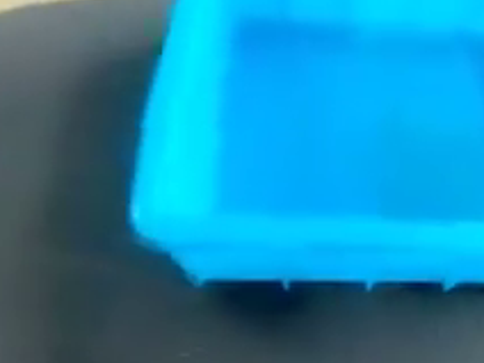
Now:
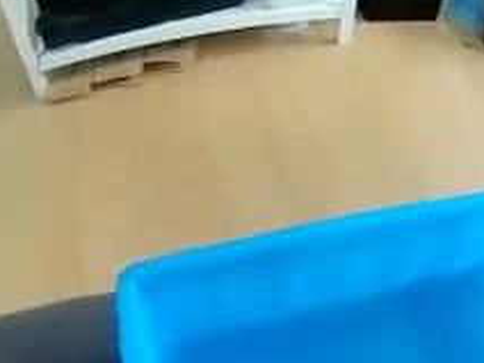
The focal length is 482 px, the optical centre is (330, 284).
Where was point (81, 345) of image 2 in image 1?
[149, 23]
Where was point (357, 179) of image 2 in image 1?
hidden
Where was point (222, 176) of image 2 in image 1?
hidden
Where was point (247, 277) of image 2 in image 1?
out of view
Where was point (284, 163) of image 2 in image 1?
hidden
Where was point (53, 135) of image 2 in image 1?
out of view
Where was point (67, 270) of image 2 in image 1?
hidden
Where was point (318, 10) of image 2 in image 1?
out of view
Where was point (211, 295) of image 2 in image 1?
out of view
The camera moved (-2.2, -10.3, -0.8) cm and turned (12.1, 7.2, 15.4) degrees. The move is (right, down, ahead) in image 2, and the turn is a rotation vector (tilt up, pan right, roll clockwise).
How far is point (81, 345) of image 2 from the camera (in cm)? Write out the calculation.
Same point in image 1: (149, 23)
Lens distortion: too large to triangulate
Estimated depth ≈ 25.8 cm
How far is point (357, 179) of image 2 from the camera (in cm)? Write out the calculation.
Same point in image 1: hidden, so can't triangulate
Estimated depth ≈ 126.0 cm
